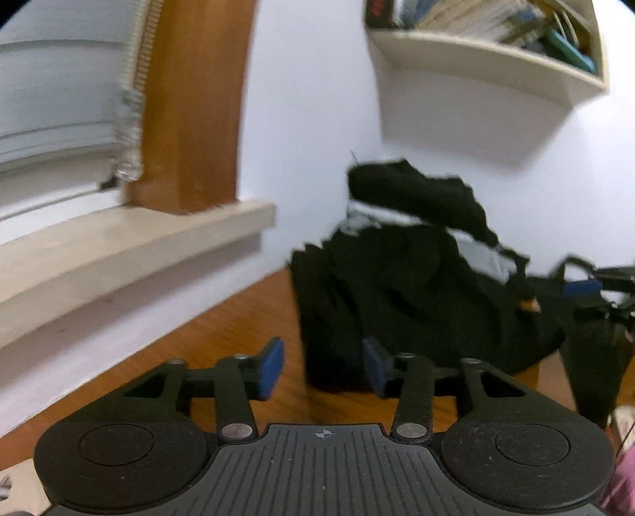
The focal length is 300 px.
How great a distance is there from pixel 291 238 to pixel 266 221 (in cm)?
13.6

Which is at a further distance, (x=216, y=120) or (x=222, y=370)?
(x=216, y=120)

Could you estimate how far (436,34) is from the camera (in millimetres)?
422

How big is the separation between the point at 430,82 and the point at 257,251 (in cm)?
66.0

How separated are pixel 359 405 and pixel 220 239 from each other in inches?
7.37

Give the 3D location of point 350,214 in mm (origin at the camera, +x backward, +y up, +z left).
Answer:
(-631, 124, -58)

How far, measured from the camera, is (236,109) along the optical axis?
0.254 meters

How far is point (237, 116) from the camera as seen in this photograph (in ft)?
0.849

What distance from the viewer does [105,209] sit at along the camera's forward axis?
25.5cm

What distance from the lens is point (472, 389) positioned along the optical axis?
73mm

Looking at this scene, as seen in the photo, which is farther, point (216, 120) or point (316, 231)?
point (316, 231)

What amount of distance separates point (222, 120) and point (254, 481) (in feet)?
0.926

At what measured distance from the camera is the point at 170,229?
0.705ft

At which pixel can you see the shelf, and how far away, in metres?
(488, 60), 0.436 metres

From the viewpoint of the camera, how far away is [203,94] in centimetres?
21.3

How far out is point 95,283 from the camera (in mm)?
153

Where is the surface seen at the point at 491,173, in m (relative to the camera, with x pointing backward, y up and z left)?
(-0.667, 0.263, -0.445)

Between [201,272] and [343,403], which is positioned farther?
[201,272]
